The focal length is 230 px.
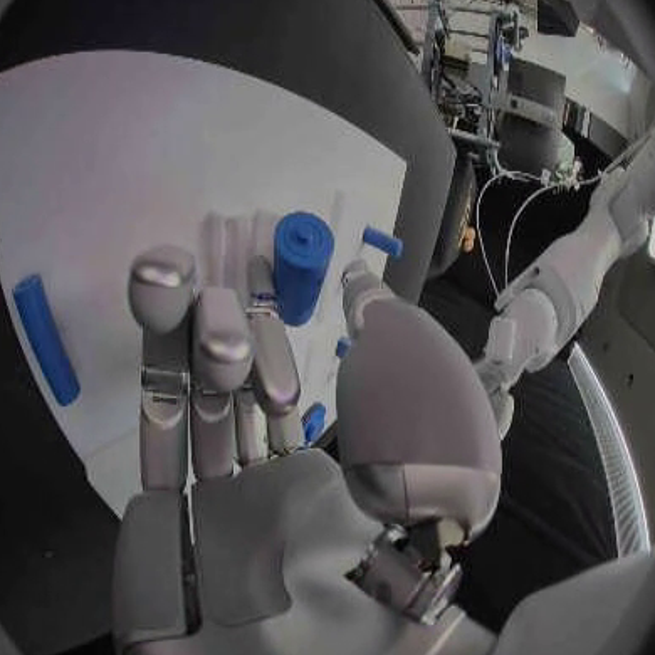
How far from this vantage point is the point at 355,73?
0.145m

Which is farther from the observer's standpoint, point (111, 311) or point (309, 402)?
point (309, 402)

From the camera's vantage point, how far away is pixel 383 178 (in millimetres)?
235

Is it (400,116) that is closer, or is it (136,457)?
(136,457)

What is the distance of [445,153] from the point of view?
0.427 meters

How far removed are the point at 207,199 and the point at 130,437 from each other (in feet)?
0.431

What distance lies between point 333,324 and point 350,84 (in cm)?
19.6

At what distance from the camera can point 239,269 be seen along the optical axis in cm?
13.3

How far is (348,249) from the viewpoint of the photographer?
223mm

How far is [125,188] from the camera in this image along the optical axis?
65mm

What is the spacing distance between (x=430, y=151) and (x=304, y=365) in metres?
0.372

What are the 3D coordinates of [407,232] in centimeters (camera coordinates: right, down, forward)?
(14.3, -13.3, 37.5)

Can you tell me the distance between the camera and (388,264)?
0.353 m

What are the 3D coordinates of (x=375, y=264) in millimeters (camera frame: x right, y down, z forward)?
(65, -67, 295)

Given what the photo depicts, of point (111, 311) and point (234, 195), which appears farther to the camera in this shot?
point (234, 195)

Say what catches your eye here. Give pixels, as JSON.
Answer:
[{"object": "board", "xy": [94, 155]}, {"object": "blue bar", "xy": [42, 338]}, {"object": "cylinder", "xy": [304, 264]}]

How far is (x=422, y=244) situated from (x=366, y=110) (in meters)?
0.365

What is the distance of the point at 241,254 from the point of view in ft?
0.424
